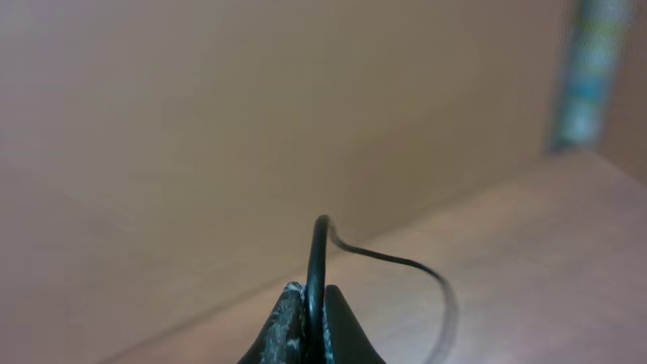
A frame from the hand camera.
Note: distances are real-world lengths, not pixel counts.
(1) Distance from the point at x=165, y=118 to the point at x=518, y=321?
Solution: Approximately 52.6 cm.
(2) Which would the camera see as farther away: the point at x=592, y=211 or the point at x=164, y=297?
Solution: The point at x=164, y=297.
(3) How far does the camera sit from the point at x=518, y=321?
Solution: Approximately 44.6 cm.
